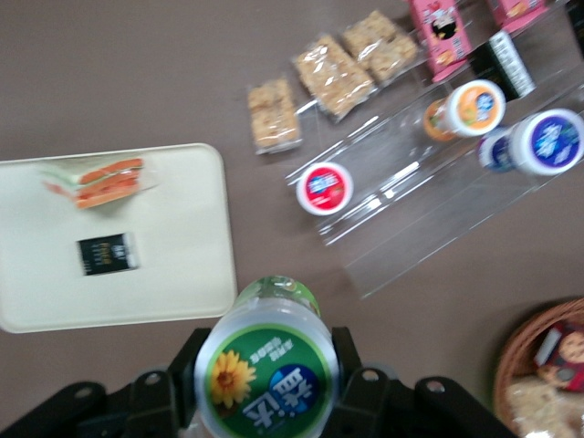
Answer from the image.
I'd like the distance from the camera to the green gum at (x=266, y=370). Report lengths in inches.
5.0 inches
I'd like the distance from the camera to pixel (x=204, y=411). Report lengths in inches.
4.9 inches
I'd like the distance from the camera to pixel (x=88, y=424). Report lengths in inches.
3.7 inches
I'd like the distance from the camera to pixel (x=396, y=193). Report lengths in inches.
21.0 inches
I'd like the distance from the camera to the tray at (x=173, y=237). Report lengths in inches.
21.2 inches
I'd like the distance from the camera to pixel (x=544, y=51). Report lengths in inches.
20.1 inches
Compute the depth of pixel (x=455, y=40) in camera coordinates. Report lengths in inches.
17.7 inches
How far does the green gum at (x=266, y=370) sit from the tray at (x=173, y=237) (inches)?
17.7 inches
